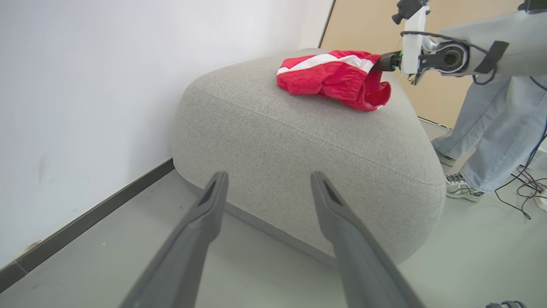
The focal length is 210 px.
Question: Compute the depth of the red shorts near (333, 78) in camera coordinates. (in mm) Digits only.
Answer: 371

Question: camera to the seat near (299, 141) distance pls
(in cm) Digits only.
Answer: 35.7

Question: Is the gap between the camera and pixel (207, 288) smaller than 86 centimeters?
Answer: Yes.

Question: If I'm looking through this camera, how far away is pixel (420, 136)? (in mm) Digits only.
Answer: 408

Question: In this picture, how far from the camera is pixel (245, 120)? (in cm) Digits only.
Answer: 37.7

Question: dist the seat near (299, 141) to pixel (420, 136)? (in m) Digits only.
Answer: 0.252

